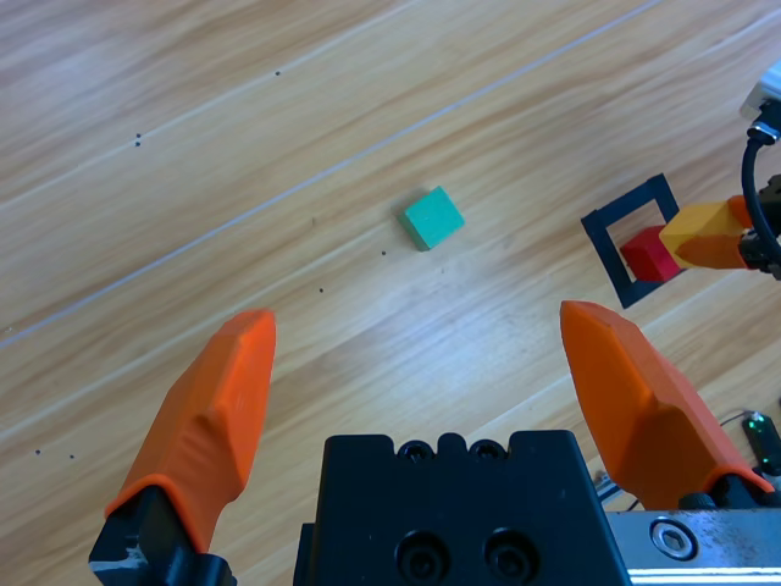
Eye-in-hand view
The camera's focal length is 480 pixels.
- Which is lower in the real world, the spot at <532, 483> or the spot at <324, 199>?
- It's the spot at <324, 199>.
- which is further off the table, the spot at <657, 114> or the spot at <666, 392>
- It's the spot at <666, 392>.
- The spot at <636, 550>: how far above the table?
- It's 38.6 cm up.
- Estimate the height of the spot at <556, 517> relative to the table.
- It's 38.4 cm up.
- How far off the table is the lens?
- It's 44.5 cm up.
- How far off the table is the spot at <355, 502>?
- It's 37.6 cm up.
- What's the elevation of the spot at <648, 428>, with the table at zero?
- It's 36.1 cm up.
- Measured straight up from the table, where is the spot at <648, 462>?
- Its height is 35.9 cm.
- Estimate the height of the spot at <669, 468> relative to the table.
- It's 36.4 cm up.
